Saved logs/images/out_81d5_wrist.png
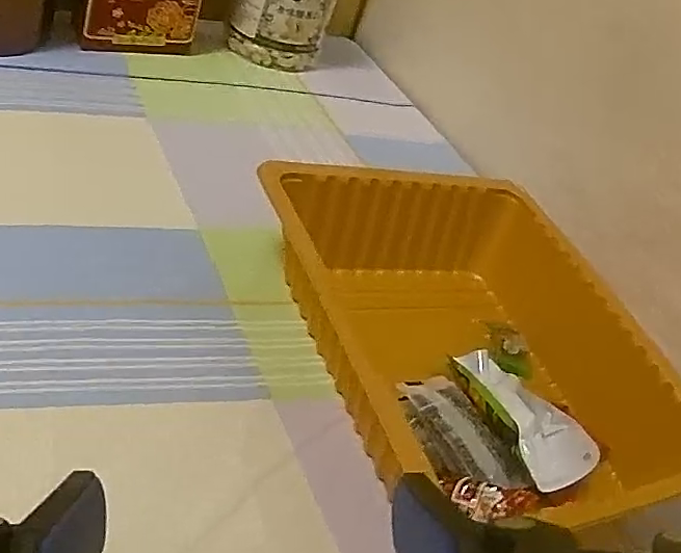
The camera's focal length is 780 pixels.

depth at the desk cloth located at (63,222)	464 millimetres.
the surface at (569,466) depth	393 millimetres.
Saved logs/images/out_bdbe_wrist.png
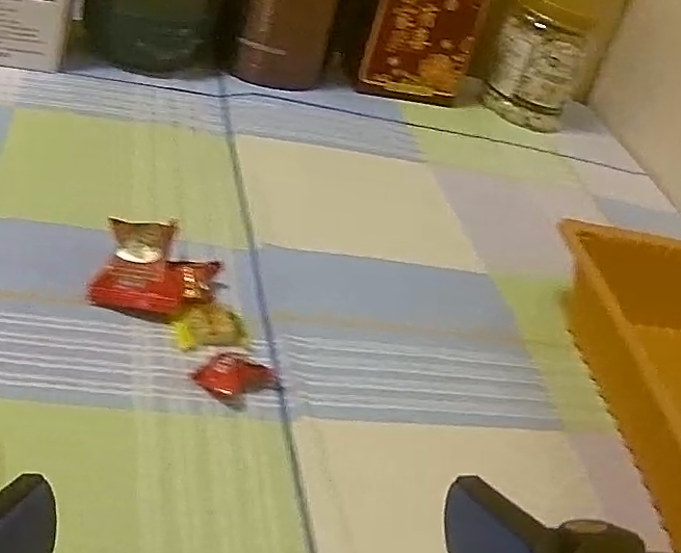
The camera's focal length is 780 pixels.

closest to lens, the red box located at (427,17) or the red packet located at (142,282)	The red packet.
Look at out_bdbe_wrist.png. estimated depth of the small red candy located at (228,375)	388 millimetres.
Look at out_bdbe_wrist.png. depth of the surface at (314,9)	666 millimetres.
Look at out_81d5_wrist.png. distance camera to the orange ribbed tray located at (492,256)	557 millimetres.
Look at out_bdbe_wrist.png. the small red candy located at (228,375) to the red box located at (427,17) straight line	448 millimetres.
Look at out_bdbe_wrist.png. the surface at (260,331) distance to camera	442 millimetres.
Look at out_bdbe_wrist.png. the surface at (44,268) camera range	424 millimetres.
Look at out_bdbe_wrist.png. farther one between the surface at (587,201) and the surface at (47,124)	The surface at (587,201).
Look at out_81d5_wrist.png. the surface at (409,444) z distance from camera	324 millimetres.
